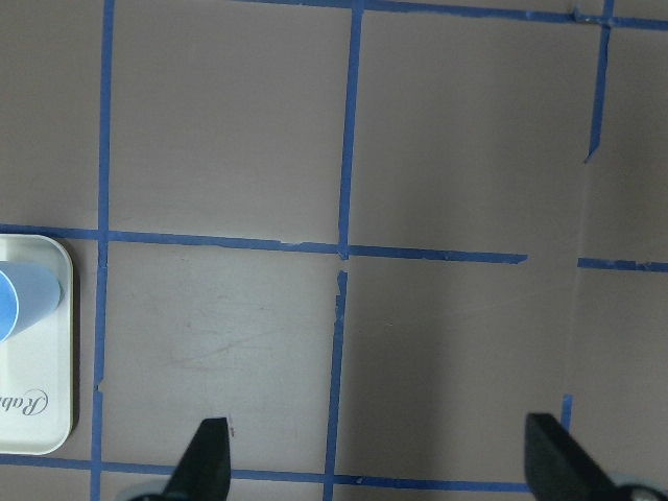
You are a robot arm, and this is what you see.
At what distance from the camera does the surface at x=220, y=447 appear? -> 13.4 cm
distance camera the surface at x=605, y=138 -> 48.3 cm
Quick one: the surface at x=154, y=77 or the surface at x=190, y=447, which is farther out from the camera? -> the surface at x=154, y=77
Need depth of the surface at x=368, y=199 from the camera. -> 48.6 cm
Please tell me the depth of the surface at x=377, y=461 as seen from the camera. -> 50.5 cm
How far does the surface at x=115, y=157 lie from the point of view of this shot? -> 48.1 cm
